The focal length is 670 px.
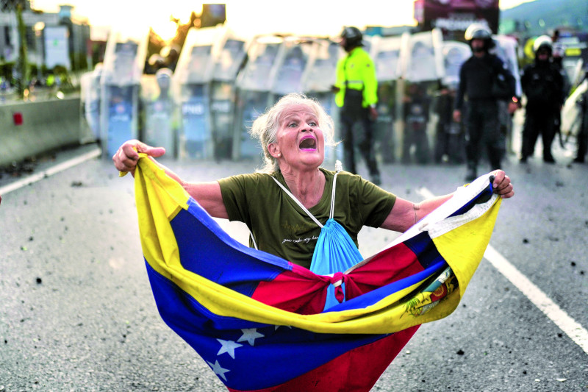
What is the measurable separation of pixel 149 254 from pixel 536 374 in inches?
92.4

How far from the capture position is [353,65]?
1012 centimetres

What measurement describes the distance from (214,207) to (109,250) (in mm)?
3751

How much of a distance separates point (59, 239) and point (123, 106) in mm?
7174

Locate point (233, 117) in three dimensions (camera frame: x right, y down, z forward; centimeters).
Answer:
(-123, -160, 1366)

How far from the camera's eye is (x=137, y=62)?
13.9m

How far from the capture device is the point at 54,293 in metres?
5.31

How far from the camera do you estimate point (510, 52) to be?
43.2 feet

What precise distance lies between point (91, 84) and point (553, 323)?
480 inches

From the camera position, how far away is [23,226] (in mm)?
7527

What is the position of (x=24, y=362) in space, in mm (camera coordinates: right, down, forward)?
(-1619, 998, 4047)

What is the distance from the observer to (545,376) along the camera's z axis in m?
3.77

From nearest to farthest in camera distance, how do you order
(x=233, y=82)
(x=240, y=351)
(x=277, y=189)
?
(x=240, y=351) → (x=277, y=189) → (x=233, y=82)

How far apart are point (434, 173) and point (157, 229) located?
9491mm

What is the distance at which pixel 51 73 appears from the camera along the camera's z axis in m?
46.6

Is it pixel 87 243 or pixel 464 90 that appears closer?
pixel 87 243

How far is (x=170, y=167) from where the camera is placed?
494 inches

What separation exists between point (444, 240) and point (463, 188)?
34 centimetres

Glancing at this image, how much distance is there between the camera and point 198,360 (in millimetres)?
4145

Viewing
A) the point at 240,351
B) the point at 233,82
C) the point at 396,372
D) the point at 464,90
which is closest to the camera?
the point at 240,351

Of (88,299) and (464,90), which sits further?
(464,90)

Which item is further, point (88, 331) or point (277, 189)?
point (88, 331)

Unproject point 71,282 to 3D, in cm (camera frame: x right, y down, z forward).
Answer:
(-184, 72, 558)
